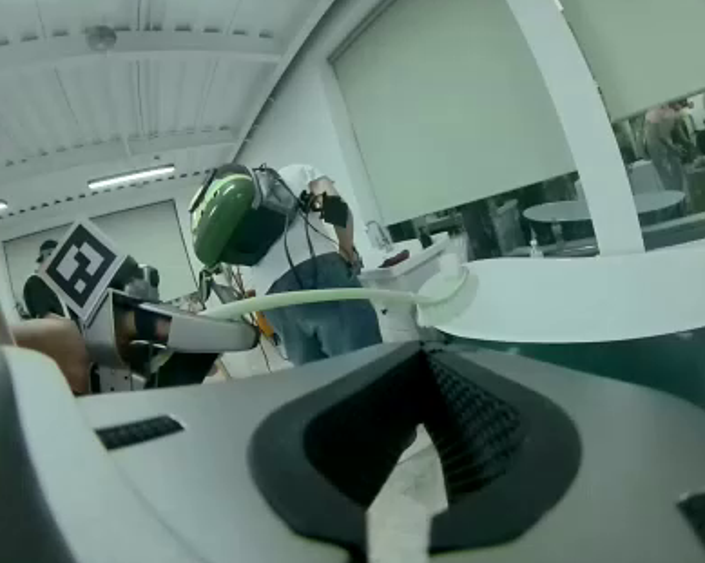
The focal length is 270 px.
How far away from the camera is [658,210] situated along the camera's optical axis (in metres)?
0.793

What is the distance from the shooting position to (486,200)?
4.971 ft

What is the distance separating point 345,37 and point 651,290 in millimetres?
2715

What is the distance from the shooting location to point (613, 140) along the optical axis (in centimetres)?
67.6

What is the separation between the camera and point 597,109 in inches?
26.31

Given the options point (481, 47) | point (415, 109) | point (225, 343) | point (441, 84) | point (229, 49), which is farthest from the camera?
point (229, 49)

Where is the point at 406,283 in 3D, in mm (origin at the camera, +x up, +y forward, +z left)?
(-14, 1389, -272)

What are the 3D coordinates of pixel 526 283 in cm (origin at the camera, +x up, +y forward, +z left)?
(-4.6, 119.0, -84.4)

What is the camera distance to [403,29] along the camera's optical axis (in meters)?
1.326

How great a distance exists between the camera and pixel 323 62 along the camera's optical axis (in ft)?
6.452

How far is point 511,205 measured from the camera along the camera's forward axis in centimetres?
141.1

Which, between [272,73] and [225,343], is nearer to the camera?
[225,343]

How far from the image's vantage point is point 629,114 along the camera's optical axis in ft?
2.090

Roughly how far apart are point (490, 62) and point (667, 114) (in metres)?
0.978

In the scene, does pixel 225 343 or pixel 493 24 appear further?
pixel 493 24

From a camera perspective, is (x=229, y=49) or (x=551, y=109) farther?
(x=229, y=49)

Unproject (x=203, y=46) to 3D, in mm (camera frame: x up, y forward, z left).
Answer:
(1727, 1615, 1315)

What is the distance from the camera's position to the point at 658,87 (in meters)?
0.478

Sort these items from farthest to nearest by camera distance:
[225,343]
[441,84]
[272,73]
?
[272,73] > [441,84] > [225,343]

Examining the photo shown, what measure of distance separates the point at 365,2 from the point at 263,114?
2142mm

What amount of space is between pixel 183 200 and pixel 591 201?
237.97 inches

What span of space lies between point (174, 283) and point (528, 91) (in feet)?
19.710

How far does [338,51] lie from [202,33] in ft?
3.843
